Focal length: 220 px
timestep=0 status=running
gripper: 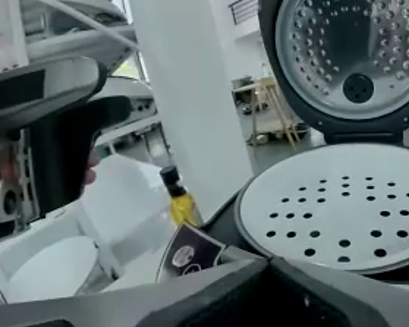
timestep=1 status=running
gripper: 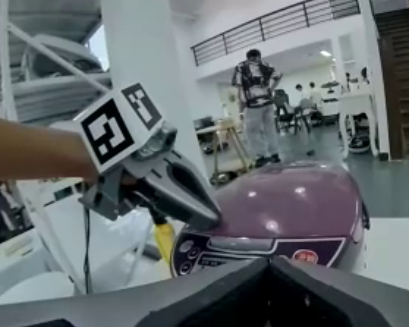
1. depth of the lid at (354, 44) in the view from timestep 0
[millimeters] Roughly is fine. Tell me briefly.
I'd estimate 238 mm.
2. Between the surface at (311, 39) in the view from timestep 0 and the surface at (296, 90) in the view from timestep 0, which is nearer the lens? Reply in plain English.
The surface at (311, 39) in the view from timestep 0, I think.
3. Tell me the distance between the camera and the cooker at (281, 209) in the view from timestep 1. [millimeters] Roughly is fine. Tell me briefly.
Roughly 260 mm.
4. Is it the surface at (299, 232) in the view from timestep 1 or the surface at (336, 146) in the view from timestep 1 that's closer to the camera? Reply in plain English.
Should be the surface at (299, 232) in the view from timestep 1.
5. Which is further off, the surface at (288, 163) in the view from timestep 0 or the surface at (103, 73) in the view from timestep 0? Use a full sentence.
It would be the surface at (288, 163) in the view from timestep 0.
